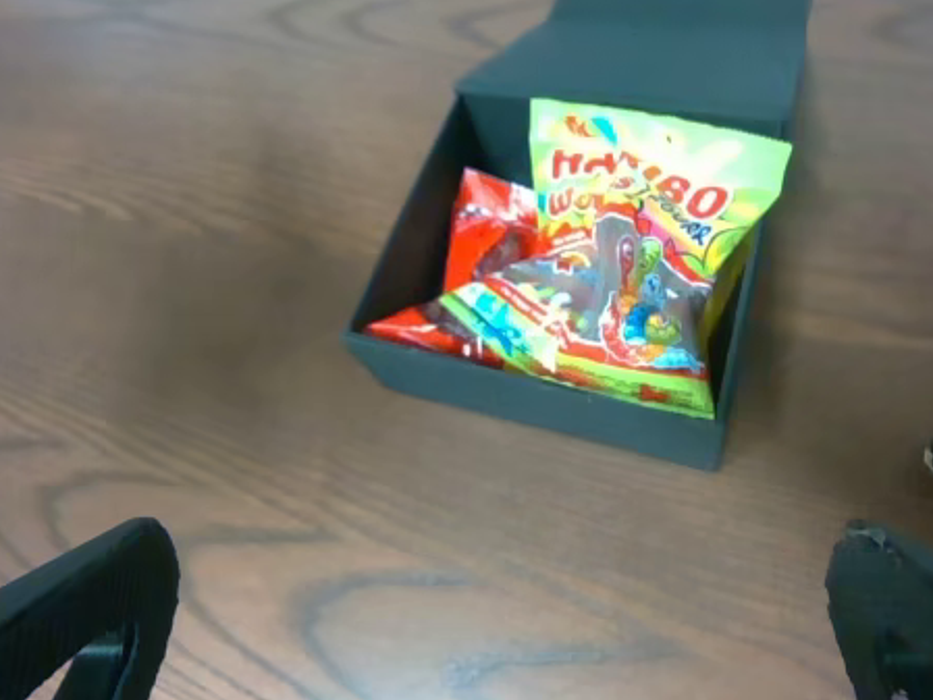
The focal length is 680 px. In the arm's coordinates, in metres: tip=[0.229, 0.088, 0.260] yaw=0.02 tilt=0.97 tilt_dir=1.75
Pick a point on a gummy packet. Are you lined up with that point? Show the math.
Gummy packet: pixel (659, 183)
Going straight down, the gripper lands at: (628, 672)
Error right in the image ≈ 0.040 m
Error up in the image ≈ 0.218 m
Image right, in the arm's axes = (cos(yaw), sin(yaw)) = (cos(0.02), sin(0.02)) = (1.000, 0.020)
Image up, in the arm's axes = (-sin(yaw), cos(yaw)) = (-0.020, 1.000)
Move = error right × image right + error up × image up = 0.040 × (1.000, 0.020) + 0.218 × (-0.020, 1.000) = (0.036, 0.219) m
New position = tip + move = (0.229, 0.088) + (0.036, 0.219) = (0.265, 0.307) m
Length of the move = √(0.036² + 0.219²) = 0.222 m
Lined up (within 0.02 m)? 0.222 ≥ 0.02, so no
